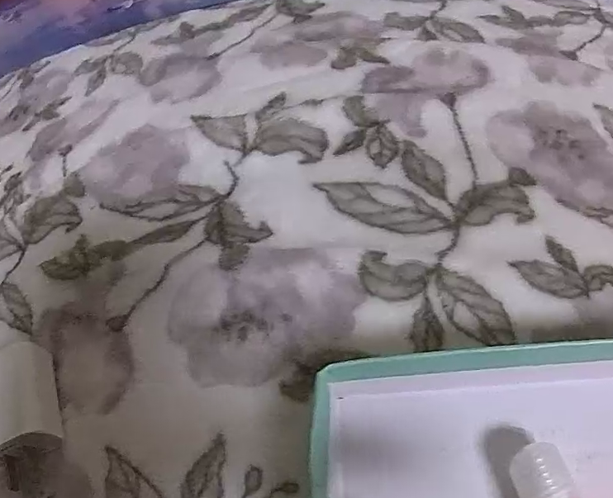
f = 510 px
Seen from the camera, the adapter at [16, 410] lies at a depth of 170mm.
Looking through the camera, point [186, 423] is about 180mm away.
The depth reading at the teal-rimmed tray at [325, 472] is 142mm.
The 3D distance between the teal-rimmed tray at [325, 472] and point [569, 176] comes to 171mm.
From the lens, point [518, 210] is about 206mm away.
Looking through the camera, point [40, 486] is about 177mm away.
